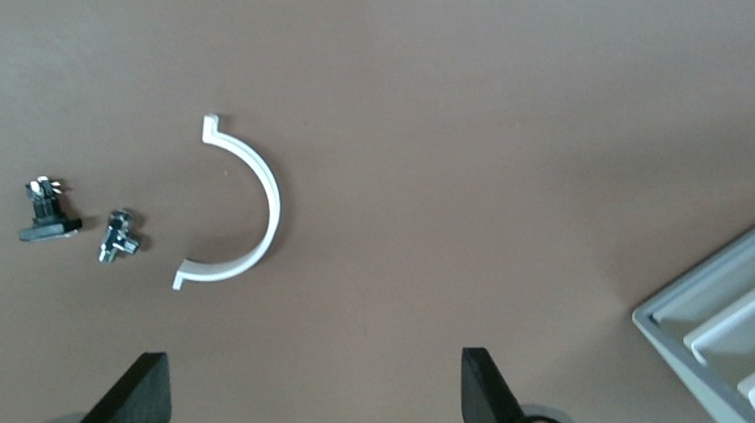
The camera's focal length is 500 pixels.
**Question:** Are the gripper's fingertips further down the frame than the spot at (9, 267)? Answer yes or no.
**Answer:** Yes

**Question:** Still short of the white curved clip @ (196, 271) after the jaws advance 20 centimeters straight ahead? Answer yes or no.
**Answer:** Yes

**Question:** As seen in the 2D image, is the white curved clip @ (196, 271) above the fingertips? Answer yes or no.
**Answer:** Yes

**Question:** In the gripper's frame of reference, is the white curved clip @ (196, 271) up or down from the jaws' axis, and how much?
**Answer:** 77 millimeters down

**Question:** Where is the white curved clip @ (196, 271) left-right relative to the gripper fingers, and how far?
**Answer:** 158 millimeters left

